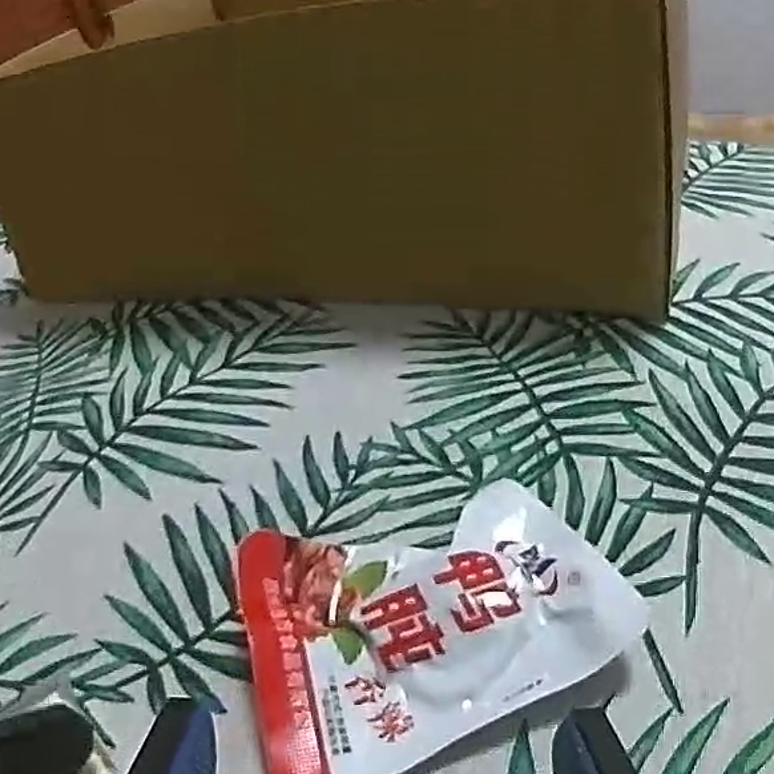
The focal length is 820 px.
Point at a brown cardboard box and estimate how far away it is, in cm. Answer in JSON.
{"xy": [459, 116], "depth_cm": 25.0}
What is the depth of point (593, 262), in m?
0.275
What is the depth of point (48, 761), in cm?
15.5
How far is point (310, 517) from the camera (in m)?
0.240
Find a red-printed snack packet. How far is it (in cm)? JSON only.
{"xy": [378, 650], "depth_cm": 18.9}
